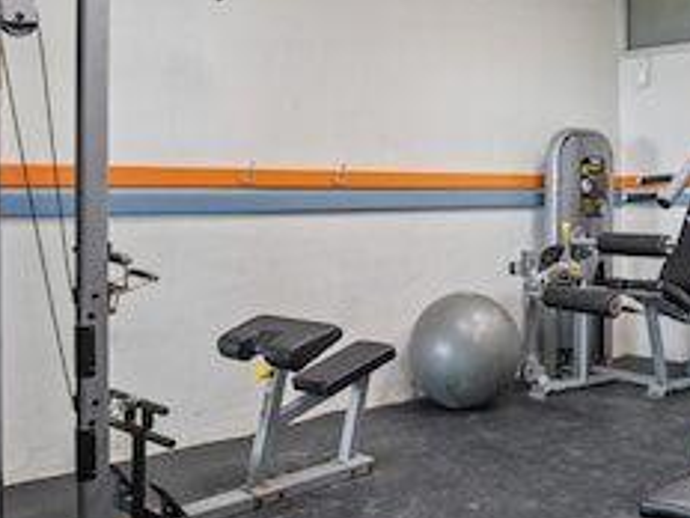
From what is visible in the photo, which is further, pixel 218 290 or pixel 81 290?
pixel 218 290

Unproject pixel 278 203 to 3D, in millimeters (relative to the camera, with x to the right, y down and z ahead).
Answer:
(-303, -285, 4448)

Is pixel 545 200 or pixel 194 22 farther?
pixel 545 200

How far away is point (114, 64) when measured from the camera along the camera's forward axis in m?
3.92

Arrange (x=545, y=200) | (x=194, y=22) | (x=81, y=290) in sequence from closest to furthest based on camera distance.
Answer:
(x=81, y=290)
(x=194, y=22)
(x=545, y=200)

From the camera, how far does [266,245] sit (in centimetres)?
442

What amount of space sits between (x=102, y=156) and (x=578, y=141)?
3.34m

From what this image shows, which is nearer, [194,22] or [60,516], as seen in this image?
[60,516]

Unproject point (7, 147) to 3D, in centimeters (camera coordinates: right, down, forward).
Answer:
(-133, -47, 379)

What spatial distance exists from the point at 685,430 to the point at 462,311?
1.29m

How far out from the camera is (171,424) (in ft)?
13.9

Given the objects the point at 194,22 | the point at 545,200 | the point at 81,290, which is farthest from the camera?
the point at 545,200

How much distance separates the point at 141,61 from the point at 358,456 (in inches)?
77.8

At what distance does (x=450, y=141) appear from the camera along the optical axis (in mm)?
5119

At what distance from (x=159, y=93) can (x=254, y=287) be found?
102 centimetres

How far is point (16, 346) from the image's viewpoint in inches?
150

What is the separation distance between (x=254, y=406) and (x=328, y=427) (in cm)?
38

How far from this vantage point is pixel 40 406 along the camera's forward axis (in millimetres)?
3880

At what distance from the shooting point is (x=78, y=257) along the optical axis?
2850 mm

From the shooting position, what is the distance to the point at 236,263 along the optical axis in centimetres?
433

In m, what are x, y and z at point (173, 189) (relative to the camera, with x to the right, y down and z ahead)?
(-0.74, -0.33, 4.11)

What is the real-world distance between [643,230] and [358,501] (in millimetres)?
3398

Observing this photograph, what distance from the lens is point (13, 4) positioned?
8.49 feet
